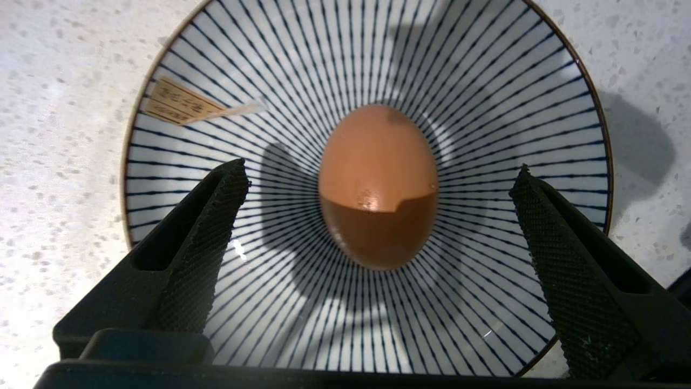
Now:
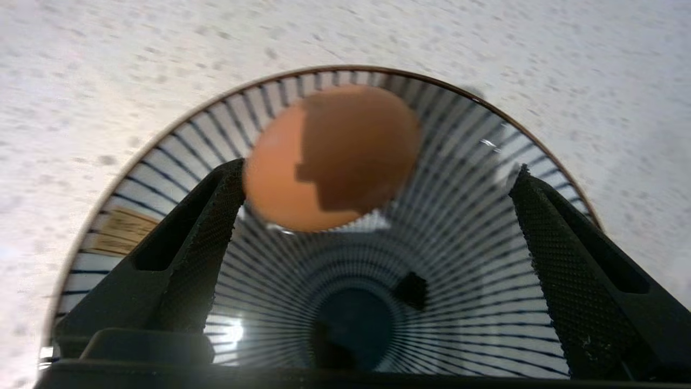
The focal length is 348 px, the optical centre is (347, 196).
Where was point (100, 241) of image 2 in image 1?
[152, 106]
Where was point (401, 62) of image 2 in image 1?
out of view
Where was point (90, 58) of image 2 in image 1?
out of view
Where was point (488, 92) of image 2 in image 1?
out of view
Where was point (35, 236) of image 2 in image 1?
[102, 109]
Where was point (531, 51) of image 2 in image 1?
out of view
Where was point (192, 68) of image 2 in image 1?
out of view
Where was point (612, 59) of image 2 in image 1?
out of view
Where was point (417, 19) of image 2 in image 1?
out of view
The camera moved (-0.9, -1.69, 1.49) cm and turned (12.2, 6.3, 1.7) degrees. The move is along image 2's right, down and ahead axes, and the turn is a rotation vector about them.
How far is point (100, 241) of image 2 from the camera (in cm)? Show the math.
Match in image 1: (152, 106)
Lens distortion: small
Without the rotation = (152, 106) rotated by (-12.2, -6.3, -1.7) degrees = (104, 185)
Parallax in y = 185 - 241 = -56 px
Pixels from centre = 185 - 196 = -11 px
Depth = (focal length * move down - pixels from centre * move ahead) / parallax = (348 * (-1.69) - (-11) * 1.49) / (-56) = (-588.12 - (-16.39)) / (-56) = -571.73 / (-56) = 10.2 cm
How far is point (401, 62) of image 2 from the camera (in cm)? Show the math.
Match in image 1: out of view, so can't triangulate
Depth ~ 14.6 cm
